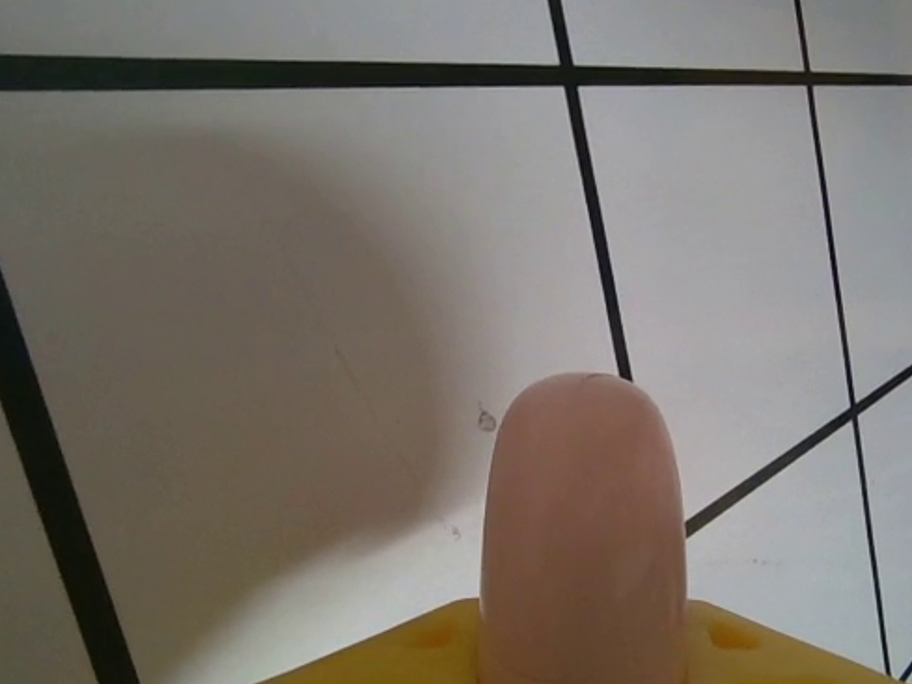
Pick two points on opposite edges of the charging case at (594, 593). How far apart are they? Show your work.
True size ≈ 2.0 cm
Edge pixels: (482, 593), (685, 593)
Apparent size = 685 − 482 = 203 px
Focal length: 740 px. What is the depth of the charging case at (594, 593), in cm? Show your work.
Distance = focal length × true size ÷ apparent size = 740 × 2.0 ÷ 203 = 7.3 cm
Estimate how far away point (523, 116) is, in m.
0.14
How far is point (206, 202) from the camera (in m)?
0.10
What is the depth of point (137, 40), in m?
0.09
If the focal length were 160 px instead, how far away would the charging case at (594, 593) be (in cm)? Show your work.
Distance = focal length × true size ÷ apparent size = 160 × 2.0 ÷ 203 = 1.6 cm
